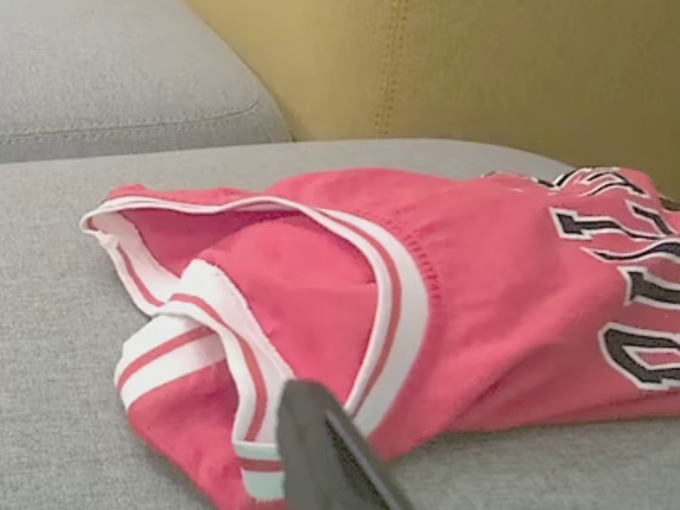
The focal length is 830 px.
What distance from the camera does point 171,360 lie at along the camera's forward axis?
9.26 inches

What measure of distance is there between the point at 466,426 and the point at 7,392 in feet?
0.44

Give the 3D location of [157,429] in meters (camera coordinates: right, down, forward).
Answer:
(-0.048, 0.047, 0.221)

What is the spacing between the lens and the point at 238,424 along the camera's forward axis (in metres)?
0.20

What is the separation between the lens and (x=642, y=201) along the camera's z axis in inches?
13.42

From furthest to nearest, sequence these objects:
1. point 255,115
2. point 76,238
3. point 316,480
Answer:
point 255,115 → point 76,238 → point 316,480

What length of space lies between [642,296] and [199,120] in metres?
0.41

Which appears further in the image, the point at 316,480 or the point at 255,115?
the point at 255,115

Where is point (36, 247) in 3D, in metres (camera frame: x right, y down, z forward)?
(-0.121, -0.005, 0.323)

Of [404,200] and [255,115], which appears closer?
[404,200]

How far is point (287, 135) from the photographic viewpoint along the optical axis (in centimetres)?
68.5

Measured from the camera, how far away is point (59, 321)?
276 mm

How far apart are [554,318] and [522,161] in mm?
268

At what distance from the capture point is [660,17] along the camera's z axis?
666 mm

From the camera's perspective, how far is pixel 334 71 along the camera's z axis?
2.208 feet

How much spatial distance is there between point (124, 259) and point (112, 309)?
22mm

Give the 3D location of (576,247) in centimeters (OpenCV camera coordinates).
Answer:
(7.0, -0.1, 29.0)

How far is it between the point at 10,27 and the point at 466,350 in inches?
23.16

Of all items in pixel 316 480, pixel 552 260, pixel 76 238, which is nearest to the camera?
pixel 316 480

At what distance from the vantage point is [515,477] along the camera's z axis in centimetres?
24.8

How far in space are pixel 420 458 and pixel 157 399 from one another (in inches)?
3.00

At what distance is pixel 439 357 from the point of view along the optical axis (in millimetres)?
251
